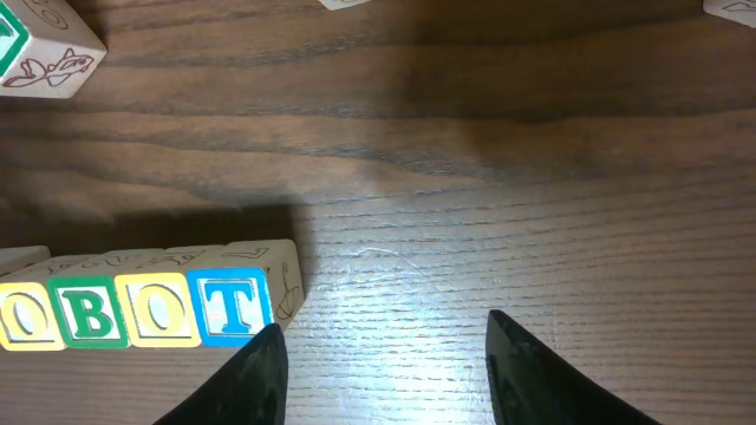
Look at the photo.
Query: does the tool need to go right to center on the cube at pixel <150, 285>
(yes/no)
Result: No
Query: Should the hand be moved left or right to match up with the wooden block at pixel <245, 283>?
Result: I'd say left.
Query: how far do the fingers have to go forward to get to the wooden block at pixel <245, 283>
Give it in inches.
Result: About 1.4 in.
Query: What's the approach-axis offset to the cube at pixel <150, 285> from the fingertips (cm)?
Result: Roughly 4.1 cm ahead of the tips.
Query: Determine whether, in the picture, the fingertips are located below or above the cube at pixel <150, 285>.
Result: In the picture, the fingertips are below the cube at pixel <150, 285>.
